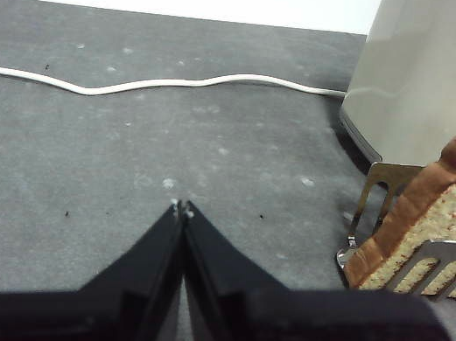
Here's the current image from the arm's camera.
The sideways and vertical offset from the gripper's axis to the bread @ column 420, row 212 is 0.12 m to the right and 0.03 m down.
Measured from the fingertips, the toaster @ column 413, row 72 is 0.27 m away.
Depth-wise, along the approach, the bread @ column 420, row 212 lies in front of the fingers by 0.06 m.
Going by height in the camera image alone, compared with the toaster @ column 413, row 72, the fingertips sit lower.
